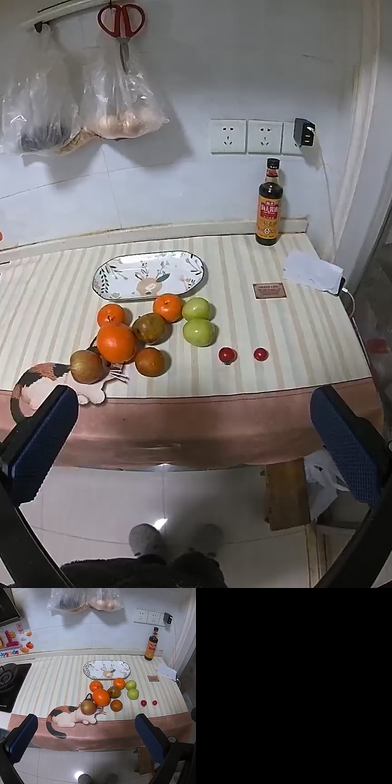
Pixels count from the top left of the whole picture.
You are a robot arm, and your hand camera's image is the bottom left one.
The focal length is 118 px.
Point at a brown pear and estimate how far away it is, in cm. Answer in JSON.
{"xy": [88, 707], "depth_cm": 50.4}
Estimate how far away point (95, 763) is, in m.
1.00
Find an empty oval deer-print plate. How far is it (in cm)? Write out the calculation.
Position in the image: (91, 672)
Edges: (83, 670), (130, 669)
Apparent span = √((130 − 83)² + (670 − 669)²) = 47 px
True span ≈ 29.0 cm
Distance = focal length × true span / apparent span = 118 × 29.0 / 47 = 72.8 cm
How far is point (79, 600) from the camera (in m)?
0.49
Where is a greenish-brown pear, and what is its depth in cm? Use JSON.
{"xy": [114, 692], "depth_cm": 54.9}
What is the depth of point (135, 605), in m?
0.55
